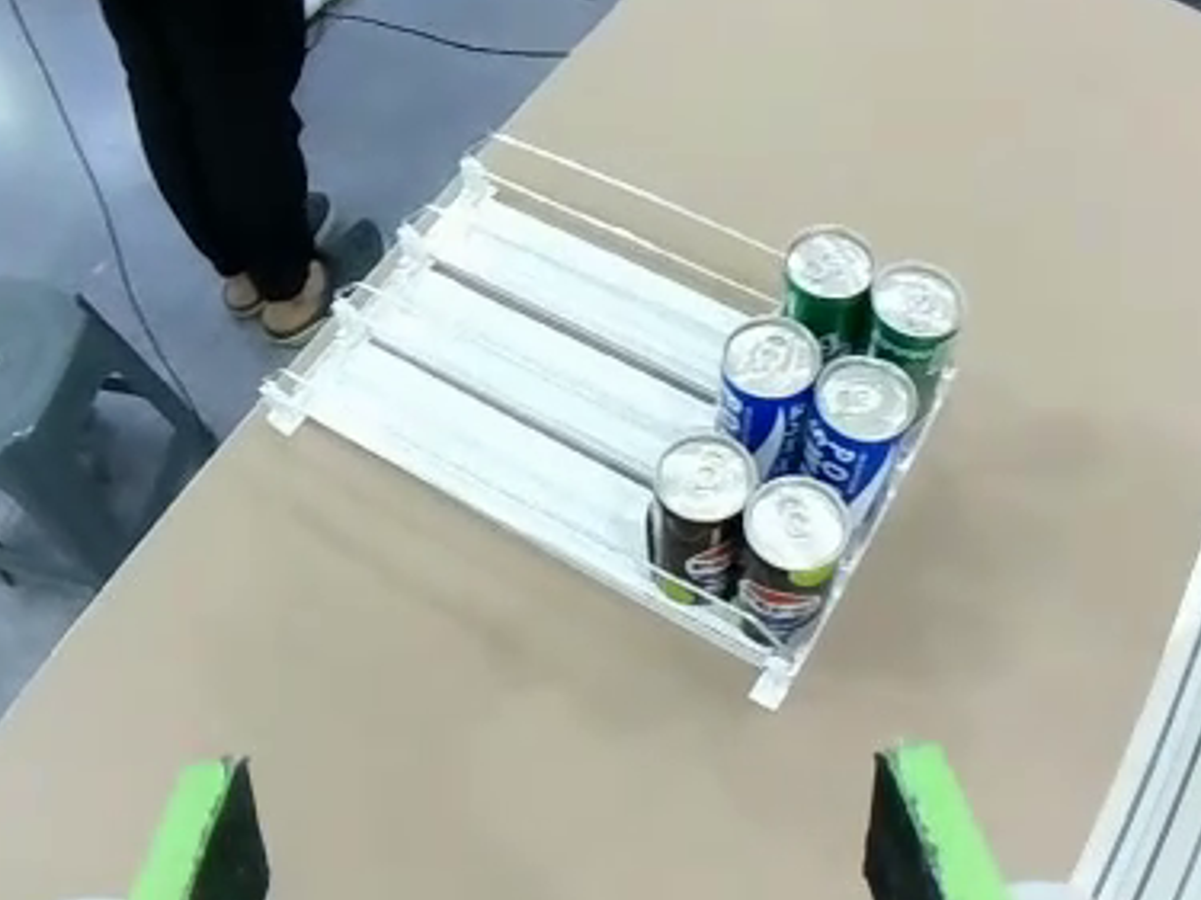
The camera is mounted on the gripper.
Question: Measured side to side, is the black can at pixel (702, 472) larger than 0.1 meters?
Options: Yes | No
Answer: No

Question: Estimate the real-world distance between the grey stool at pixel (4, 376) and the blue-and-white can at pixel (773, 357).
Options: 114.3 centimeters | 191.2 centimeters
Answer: 114.3 centimeters

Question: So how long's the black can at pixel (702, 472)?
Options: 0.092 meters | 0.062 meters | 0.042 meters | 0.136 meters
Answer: 0.092 meters

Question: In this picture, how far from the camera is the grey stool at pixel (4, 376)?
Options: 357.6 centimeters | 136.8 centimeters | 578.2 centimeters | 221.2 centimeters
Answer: 136.8 centimeters

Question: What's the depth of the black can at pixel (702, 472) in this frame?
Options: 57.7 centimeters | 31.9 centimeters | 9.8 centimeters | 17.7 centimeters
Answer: 57.7 centimeters

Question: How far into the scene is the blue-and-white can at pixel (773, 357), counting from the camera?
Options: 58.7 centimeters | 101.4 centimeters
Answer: 58.7 centimeters

